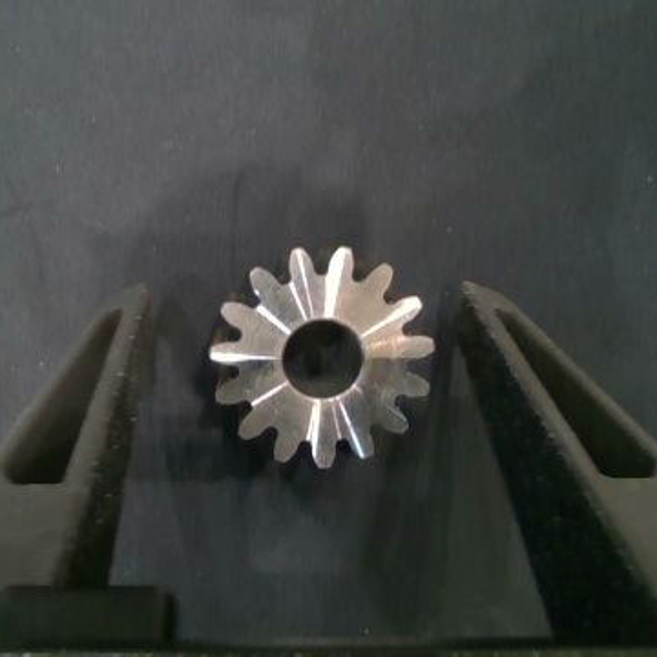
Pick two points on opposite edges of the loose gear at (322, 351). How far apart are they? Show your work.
Physical span ≈ 3.8 cm
Edge pixels: (308, 441), (340, 248)
Span in pixels = sqrt((340 - 308)^2 + (441 - 248)^2) = 196 px
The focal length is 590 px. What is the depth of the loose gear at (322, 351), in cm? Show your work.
Distance = focal length * physical span / span in pixels = 590 * 3.8 / 196 = 11.4 cm
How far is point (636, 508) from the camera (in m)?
0.073
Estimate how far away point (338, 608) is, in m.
0.143
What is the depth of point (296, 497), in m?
0.140
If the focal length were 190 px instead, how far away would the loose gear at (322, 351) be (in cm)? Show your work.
Distance = focal length * physical span / span in pixels = 190 * 3.8 / 196 = 3.7 cm
